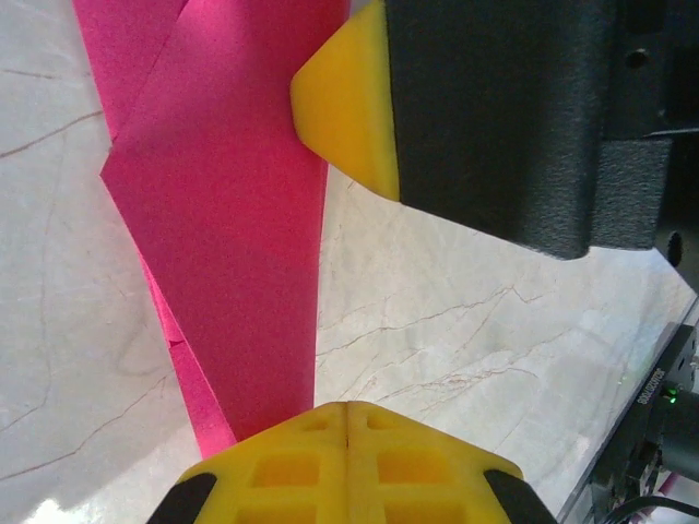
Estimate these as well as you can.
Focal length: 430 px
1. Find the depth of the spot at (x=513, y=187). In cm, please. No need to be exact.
Roughly 7 centimetres from the viewpoint.
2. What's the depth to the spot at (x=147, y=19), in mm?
Looks like 81 millimetres.
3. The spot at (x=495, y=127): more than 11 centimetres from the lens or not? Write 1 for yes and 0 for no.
0
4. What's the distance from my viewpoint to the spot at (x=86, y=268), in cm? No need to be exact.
Around 8 centimetres.
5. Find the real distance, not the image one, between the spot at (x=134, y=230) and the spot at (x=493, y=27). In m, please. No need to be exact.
I'd say 0.07 metres.
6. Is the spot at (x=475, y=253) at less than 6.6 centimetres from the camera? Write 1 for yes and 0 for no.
0
